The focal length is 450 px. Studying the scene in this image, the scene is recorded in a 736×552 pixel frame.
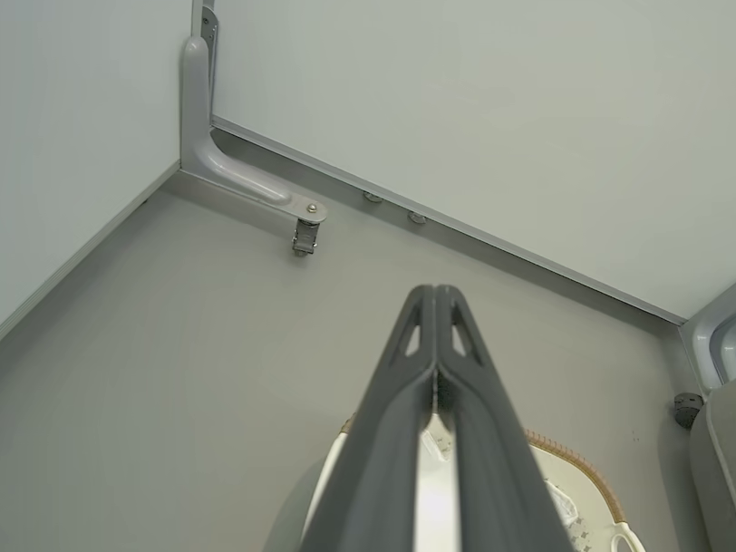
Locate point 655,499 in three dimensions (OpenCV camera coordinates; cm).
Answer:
(42.0, 33.0, 59.3)

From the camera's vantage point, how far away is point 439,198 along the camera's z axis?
0.73m

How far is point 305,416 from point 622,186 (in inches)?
22.21

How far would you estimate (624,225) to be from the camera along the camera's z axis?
26.72 inches

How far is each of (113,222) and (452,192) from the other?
470 mm

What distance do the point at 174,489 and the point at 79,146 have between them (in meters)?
0.34

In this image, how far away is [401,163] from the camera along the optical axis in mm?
702

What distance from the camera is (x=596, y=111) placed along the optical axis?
1.885 feet

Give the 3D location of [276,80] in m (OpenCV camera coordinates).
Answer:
(-0.130, -0.286, 0.660)

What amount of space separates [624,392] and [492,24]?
618mm

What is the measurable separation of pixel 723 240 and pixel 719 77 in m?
0.28

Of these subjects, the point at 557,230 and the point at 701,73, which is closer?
the point at 701,73

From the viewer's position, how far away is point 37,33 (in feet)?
1.09

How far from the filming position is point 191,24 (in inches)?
20.34

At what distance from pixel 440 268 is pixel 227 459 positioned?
450 millimetres

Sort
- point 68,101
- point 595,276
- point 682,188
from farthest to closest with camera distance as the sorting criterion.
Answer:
point 595,276 → point 682,188 → point 68,101

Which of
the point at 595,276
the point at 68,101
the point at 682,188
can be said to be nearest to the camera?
the point at 68,101

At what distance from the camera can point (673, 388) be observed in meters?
0.76

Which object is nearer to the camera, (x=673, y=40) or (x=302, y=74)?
(x=673, y=40)

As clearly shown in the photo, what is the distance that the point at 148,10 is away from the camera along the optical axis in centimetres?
43.7

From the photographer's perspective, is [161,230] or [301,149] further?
[301,149]

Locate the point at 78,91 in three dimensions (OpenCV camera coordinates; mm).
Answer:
(-245, -158, 398)

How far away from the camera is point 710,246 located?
2.186 ft
